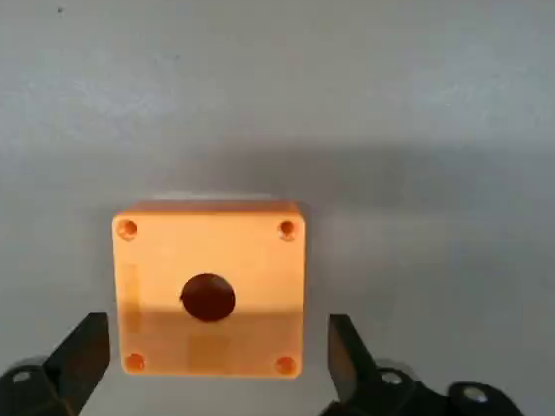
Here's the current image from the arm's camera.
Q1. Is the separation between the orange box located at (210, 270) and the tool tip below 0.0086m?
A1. no

